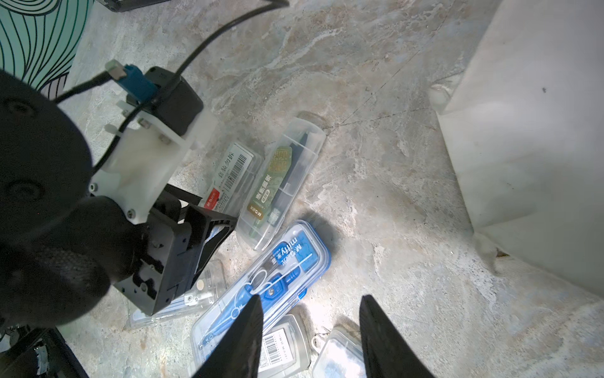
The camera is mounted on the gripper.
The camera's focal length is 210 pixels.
finger-to-blue case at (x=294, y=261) gap (m): 0.092
fingers to the barcode label at (x=275, y=353) forward along the approach axis (m): 0.043
planar gripper move to the barcode label at (x=275, y=353) (m; positive means left and down): [0.028, 0.119]
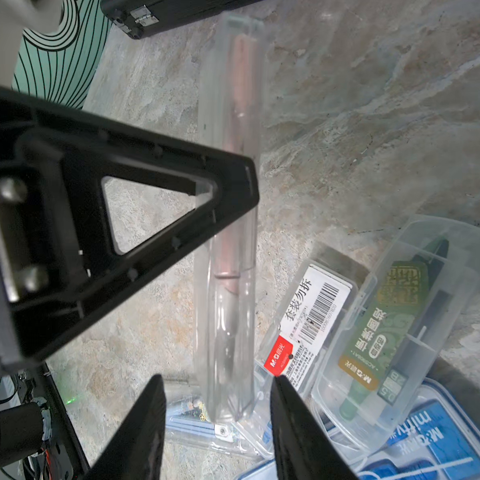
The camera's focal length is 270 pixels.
finger-to-barcode label at (x=316, y=321) gap (m): 0.114
fingers to the black briefcase forward along the approach axis (m): 0.360
planar gripper move to the black briefcase (m; count left and down as positive): [0.094, -0.169]
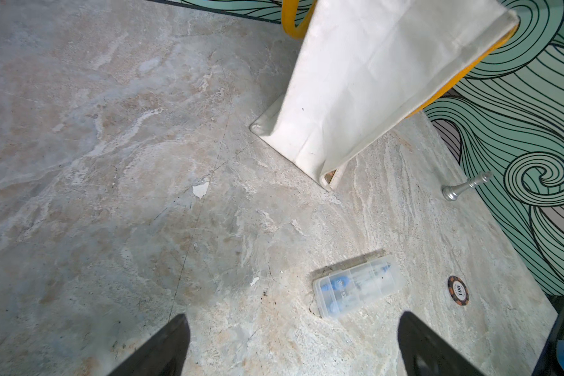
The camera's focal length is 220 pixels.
finger-to-yellow handle at (x=286, y=20) gap (m): 0.270
